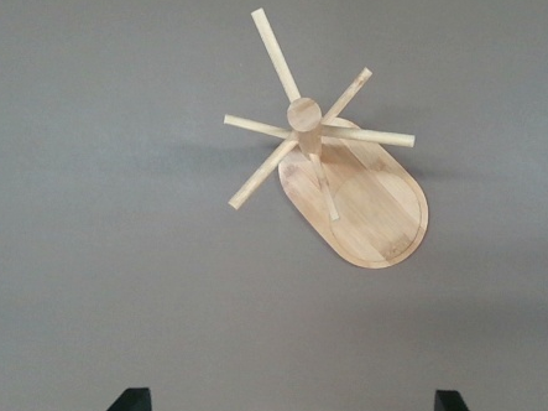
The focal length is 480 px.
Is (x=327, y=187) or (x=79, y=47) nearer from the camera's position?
(x=327, y=187)

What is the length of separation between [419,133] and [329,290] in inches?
9.39

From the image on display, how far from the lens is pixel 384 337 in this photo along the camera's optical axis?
0.63 metres

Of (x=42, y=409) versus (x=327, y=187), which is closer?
(x=327, y=187)

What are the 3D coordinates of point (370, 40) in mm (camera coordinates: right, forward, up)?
(125, 620, 212)

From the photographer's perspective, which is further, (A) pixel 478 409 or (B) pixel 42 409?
(B) pixel 42 409

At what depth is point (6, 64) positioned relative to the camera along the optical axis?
0.67 meters

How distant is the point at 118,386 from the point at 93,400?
0.04m

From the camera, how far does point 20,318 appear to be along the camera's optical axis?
67.3 centimetres

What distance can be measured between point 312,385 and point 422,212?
277 mm

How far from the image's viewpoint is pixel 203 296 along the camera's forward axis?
2.130 ft

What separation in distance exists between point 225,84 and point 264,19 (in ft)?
0.92

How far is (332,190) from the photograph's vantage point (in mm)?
619

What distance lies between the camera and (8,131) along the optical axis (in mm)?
667

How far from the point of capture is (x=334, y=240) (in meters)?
0.62

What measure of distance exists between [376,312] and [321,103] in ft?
0.94

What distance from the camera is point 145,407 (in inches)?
5.88

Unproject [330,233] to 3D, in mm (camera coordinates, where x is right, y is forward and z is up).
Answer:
(75, 620, -37)

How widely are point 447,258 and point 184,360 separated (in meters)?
0.38

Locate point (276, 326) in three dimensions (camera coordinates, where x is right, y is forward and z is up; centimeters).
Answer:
(0.4, 64.1, -16.3)

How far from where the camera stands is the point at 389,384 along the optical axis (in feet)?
2.06
